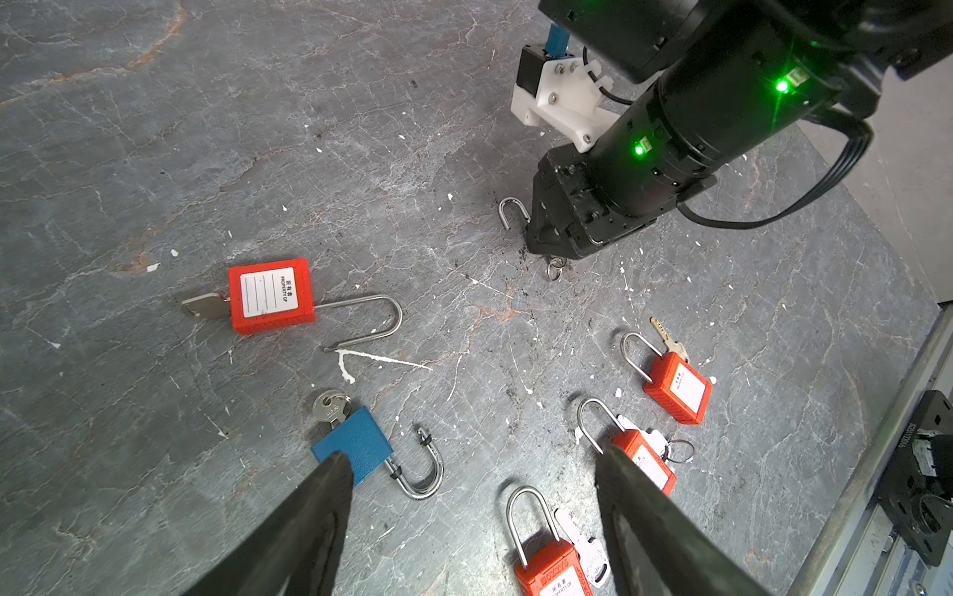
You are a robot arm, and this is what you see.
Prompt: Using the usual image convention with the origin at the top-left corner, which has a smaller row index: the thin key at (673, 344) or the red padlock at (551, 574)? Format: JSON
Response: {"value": "the thin key"}

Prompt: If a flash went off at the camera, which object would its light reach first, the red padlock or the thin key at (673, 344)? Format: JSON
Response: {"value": "the red padlock"}

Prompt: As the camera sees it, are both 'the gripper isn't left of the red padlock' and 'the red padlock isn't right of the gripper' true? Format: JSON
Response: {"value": "no"}

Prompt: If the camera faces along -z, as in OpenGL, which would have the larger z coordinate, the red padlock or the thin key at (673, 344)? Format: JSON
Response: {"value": "the red padlock"}

